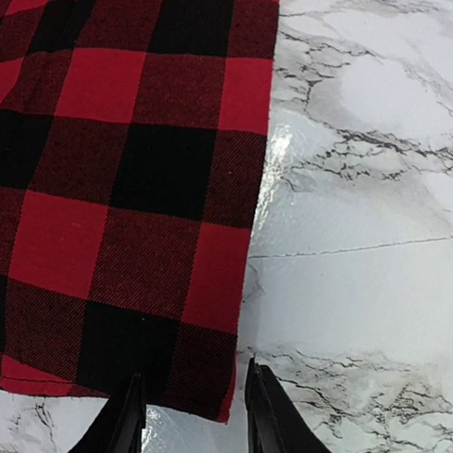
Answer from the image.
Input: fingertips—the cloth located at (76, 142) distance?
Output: About 11.0 cm.
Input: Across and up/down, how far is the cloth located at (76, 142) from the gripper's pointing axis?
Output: Left: 4.8 cm / up: 6.1 cm.
